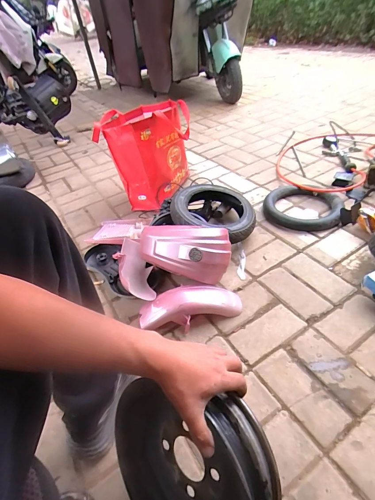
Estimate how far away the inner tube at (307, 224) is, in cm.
107.4
